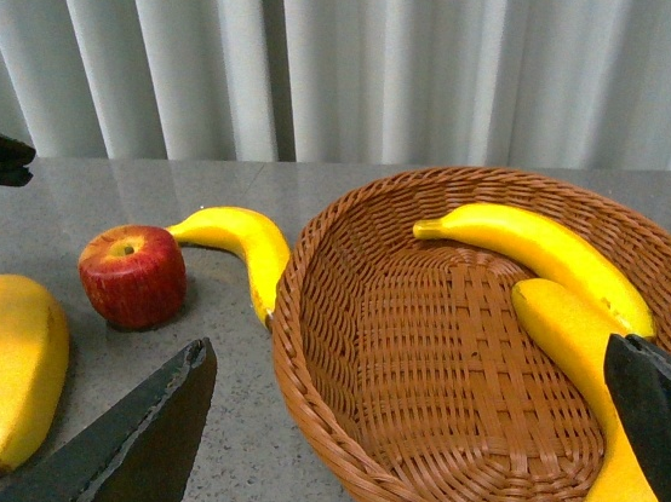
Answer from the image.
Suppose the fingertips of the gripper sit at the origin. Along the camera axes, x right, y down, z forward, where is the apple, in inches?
(-6.3, -0.2, 8.8)
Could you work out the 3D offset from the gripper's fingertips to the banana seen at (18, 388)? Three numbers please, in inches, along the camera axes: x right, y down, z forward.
(-7.5, 2.3, 6.2)
